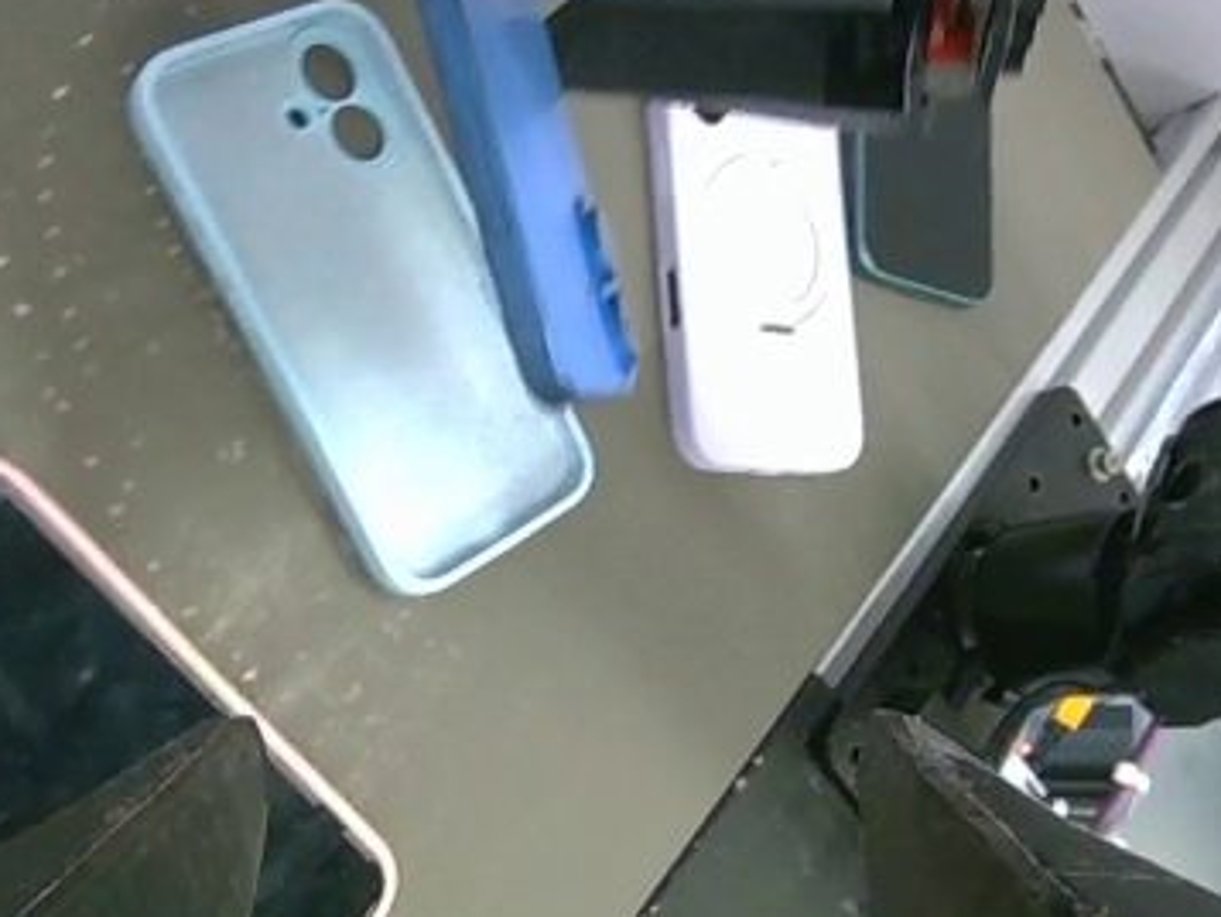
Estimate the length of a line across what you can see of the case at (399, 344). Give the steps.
Actual size ≈ 15.3 cm
Edges: (233, 31), (508, 550)
Size in pixels = √((508 - 233)² + (550 - 31)²) = 587 px
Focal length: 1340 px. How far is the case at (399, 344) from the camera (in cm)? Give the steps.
Depth = focal length · actual size / size in pixels = 1340 · 15.3 / 587 = 34.9 cm
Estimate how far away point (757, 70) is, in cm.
27.5
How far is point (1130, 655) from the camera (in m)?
0.398
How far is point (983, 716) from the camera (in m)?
0.470
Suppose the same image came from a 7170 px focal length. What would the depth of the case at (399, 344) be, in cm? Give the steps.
Depth = focal length · actual size / size in pixels = 7170 · 15.3 / 587 = 186.9 cm
